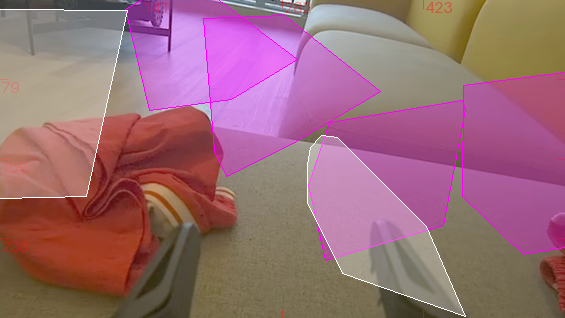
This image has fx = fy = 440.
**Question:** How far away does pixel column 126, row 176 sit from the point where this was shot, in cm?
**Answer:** approximately 33.0 cm

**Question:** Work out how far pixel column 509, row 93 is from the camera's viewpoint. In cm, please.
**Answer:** approximately 118.1 cm

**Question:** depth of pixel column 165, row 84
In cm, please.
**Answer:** approximately 187.1 cm

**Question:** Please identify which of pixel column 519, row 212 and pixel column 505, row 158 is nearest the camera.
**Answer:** pixel column 519, row 212

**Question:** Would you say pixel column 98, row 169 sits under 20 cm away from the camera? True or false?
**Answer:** false

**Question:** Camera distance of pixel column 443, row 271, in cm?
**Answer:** approximately 33.9 cm

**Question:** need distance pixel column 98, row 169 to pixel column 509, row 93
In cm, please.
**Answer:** approximately 116.1 cm

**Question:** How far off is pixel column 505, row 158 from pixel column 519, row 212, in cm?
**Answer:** approximately 38.1 cm

